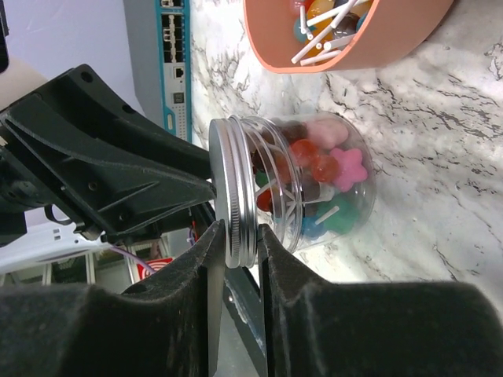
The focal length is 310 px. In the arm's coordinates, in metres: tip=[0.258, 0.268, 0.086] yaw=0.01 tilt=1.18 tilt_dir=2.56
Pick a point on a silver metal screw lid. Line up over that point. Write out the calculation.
Silver metal screw lid: at (229, 151)
Going straight down, the gripper lands at: (241, 231)
Offset right in the image ≈ -0.012 m
Offset up in the image ≈ 0.037 m
Image right, in the arm's axes = (cos(yaw), sin(yaw)) = (cos(0.01), sin(0.01)) = (1.000, 0.010)
Image up, in the arm's axes = (-sin(yaw), cos(yaw)) = (-0.010, 1.000)
Move = offset right × image right + offset up × image up = -0.012 × (1.000, 0.010) + 0.037 × (-0.010, 1.000) = (-0.012, 0.037) m
Goal = tip + move = (0.258, 0.268) + (-0.012, 0.037) = (0.246, 0.305) m
Length of the move = √((-0.012)² + 0.037²) = 0.039 m
Lined up before moving (within 0.02 m)? 0.039 ≥ 0.02, so no
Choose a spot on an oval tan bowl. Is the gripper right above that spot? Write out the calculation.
Oval tan bowl: at (395, 27)
Going straight down, the gripper lands at: (241, 231)
Offset right in the image ≈ 0.041 m
Offset up in the image ≈ 0.086 m
Image right, in the arm's axes = (cos(yaw), sin(yaw)) = (cos(0.01), sin(0.01)) = (1.000, 0.010)
Image up, in the arm's axes = (-sin(yaw), cos(yaw)) = (-0.010, 1.000)
Move = offset right × image right + offset up × image up = 0.041 × (1.000, 0.010) + 0.086 × (-0.010, 1.000) = (0.040, 0.086) m
Goal = tip + move = (0.258, 0.268) + (0.040, 0.086) = (0.298, 0.354) m
Length of the move = √(0.040² + 0.086²) = 0.095 m
Lined up (within 0.02 m)? 0.095 ≥ 0.02, so no
